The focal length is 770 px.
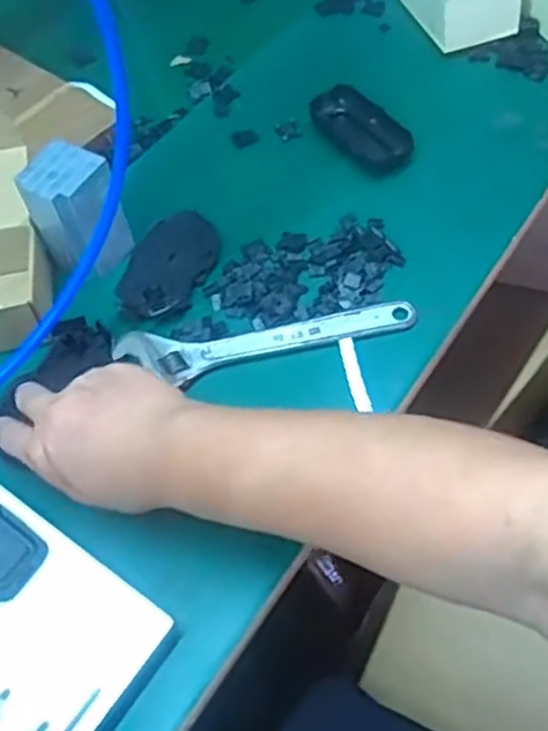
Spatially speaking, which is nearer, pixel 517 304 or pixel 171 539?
pixel 171 539

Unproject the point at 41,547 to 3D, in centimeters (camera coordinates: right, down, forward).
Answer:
(-14.6, 11.4, 51.2)

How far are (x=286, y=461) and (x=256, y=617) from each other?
0.148 metres

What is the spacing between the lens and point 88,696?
0.470 meters

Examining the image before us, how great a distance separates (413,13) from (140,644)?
0.672 metres

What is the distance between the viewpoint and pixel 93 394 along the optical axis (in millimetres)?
494

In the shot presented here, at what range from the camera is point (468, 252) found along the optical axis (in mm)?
647

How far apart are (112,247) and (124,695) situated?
13.74 inches

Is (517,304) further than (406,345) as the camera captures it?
Yes

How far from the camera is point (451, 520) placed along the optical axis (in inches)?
14.44

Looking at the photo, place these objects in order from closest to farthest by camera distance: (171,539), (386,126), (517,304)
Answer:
(171,539) < (386,126) < (517,304)

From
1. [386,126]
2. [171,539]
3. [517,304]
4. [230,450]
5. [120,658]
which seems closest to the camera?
[230,450]

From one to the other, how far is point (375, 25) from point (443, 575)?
638mm

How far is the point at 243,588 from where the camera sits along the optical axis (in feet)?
1.701

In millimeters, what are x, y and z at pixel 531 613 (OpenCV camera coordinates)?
(123, 118, 375)

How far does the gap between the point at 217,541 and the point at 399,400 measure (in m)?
0.164

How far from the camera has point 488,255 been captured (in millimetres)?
644

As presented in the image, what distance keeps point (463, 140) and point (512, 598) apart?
0.470 meters

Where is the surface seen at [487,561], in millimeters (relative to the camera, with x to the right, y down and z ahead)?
(101, 92, 368)

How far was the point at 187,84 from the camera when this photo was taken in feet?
2.614

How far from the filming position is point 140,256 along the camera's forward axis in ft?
2.176

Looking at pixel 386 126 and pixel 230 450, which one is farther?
pixel 386 126

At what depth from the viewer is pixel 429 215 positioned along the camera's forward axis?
0.668 m
